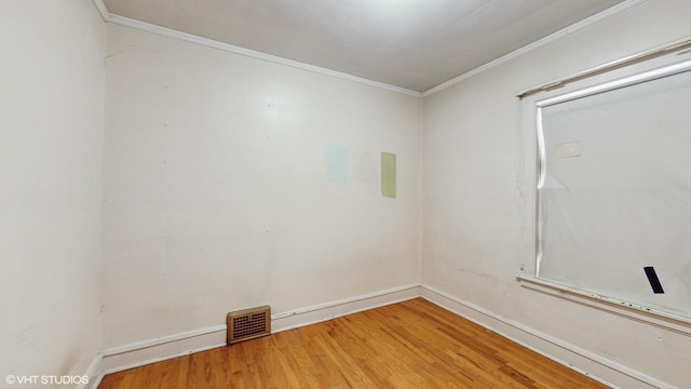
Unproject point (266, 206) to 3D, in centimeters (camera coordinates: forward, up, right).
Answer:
(241, -11, -72)

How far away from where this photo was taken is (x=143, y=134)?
6.43ft

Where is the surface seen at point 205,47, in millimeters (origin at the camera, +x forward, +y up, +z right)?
(2160, 1200, -1139)

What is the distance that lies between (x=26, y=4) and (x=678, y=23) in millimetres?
3221

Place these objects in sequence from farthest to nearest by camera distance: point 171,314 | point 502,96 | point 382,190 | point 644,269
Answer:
point 382,190 > point 502,96 > point 171,314 > point 644,269

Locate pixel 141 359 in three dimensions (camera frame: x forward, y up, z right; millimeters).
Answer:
(1938, -1203, -1487)

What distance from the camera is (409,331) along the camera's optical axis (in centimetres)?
246

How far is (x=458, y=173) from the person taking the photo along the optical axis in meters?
2.86

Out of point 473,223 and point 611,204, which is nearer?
point 611,204

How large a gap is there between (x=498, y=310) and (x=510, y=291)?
0.24 m

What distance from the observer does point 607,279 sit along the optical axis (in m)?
1.81

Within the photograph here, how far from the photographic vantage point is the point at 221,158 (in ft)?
7.29

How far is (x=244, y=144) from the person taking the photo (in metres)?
2.31

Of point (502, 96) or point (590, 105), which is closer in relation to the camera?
point (590, 105)

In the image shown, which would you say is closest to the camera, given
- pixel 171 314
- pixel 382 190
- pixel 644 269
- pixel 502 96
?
pixel 644 269

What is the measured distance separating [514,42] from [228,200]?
2705 millimetres

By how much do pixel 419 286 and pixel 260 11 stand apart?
319 centimetres

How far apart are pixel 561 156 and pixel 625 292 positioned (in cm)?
100

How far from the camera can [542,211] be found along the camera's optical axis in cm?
216

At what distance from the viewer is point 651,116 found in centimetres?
163

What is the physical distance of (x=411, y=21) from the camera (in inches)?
74.5

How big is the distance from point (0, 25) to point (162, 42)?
1.24 metres

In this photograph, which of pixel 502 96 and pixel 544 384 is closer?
pixel 544 384
